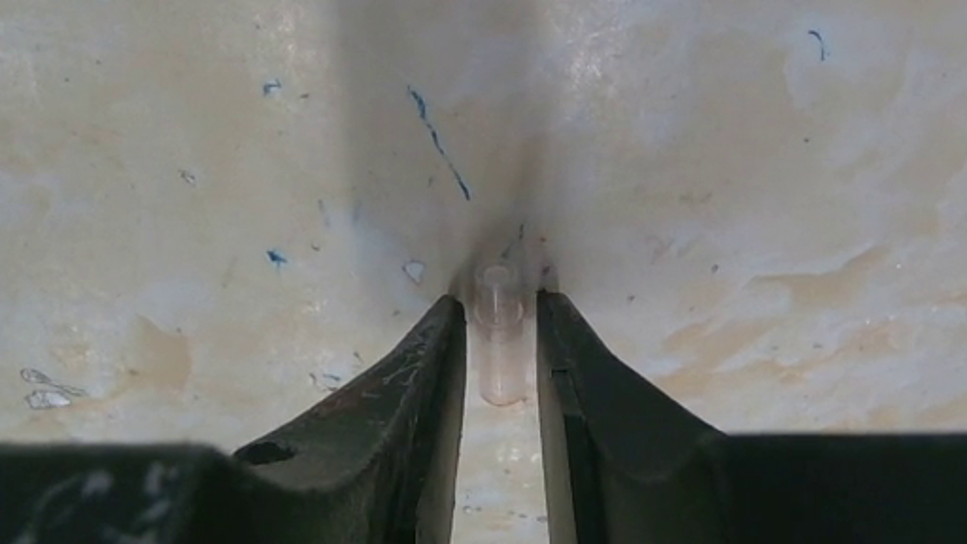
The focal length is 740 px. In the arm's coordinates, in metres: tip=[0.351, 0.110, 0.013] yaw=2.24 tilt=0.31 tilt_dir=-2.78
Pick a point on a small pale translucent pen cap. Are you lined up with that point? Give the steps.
Small pale translucent pen cap: pixel (501, 348)
Going straight down, the gripper lands at: (500, 295)
Gap right in the picture ≈ 0.000 m
Gap up in the picture ≈ -0.015 m
Picture right, in the arm's axes = (cos(yaw), sin(yaw)) = (cos(2.24), sin(2.24)) = (-0.620, 0.784)
Picture up, in the arm's axes = (-sin(yaw), cos(yaw)) = (-0.784, -0.620)
Move = gap right × picture right + gap up × picture up = 0.000 × (-0.620, 0.784) + (-0.015) × (-0.784, -0.620) = (0.012, 0.009) m
New position = tip + move = (0.351, 0.110) + (0.012, 0.009) = (0.363, 0.119) m
Length of the move = √(0.012² + 0.009²) = 0.015 m
Lined up (within 0.02 m)? 0.015 < 0.02, so yes
